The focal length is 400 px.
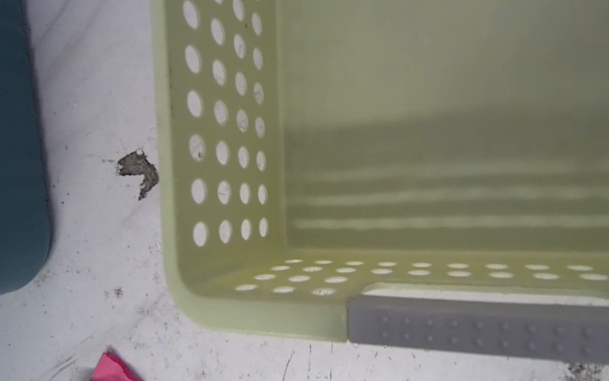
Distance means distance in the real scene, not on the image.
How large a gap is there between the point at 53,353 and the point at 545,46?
33.5 centimetres

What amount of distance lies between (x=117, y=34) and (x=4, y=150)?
91 mm

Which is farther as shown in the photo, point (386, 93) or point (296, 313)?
point (386, 93)

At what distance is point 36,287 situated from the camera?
0.911 ft

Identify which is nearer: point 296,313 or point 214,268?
point 296,313

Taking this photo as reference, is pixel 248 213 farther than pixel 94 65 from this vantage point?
No

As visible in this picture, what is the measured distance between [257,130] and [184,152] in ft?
0.176

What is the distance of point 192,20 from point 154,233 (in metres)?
0.132

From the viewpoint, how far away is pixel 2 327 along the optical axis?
0.290 m

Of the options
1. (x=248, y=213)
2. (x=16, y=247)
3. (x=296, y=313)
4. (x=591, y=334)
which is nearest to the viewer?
(x=591, y=334)

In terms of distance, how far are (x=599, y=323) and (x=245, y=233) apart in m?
0.129

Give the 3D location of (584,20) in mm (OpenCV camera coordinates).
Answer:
(115, -64, 165)

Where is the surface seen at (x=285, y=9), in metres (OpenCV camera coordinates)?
(-0.009, -0.084, 0.211)

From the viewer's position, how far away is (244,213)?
0.173 meters

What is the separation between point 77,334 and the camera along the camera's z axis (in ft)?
0.864

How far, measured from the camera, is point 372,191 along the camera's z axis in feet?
0.635

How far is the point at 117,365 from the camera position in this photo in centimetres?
24.6

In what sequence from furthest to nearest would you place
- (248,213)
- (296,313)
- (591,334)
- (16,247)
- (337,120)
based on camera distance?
(16,247), (337,120), (248,213), (296,313), (591,334)

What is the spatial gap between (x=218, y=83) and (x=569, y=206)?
0.154 meters

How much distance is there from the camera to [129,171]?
250mm

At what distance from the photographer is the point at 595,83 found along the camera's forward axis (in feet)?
0.533

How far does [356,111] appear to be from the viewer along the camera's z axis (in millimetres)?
197

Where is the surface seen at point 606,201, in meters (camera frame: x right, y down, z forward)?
(0.126, 0.005, 0.159)
